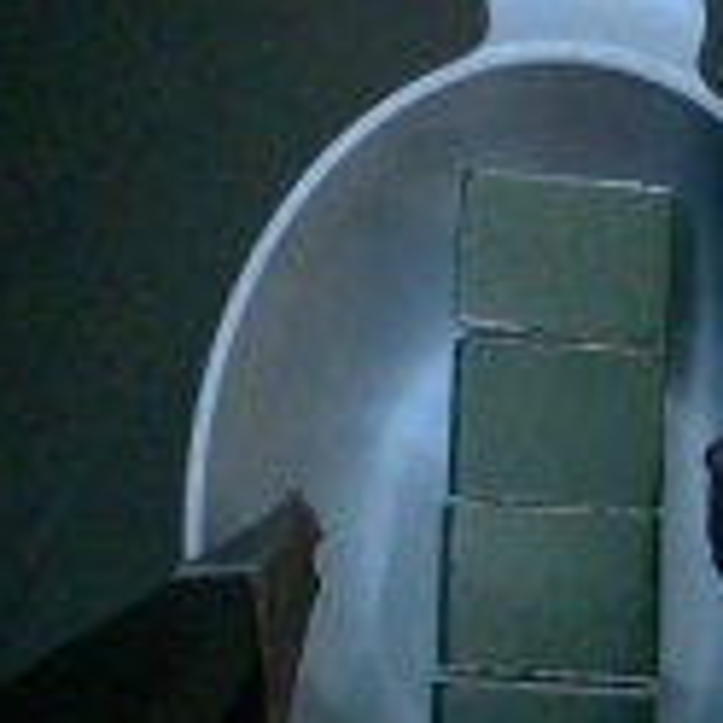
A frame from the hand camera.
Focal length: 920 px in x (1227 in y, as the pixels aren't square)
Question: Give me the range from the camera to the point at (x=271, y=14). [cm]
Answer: The camera is 24.7 cm from the point at (x=271, y=14).

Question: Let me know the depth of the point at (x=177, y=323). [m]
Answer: The depth is 0.237 m.

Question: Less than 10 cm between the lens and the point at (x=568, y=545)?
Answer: No.

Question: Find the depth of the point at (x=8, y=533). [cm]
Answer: The depth is 23.6 cm.

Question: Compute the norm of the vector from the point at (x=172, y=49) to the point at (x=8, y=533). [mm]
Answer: I get 101 mm.

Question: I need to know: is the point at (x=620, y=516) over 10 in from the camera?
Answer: No.

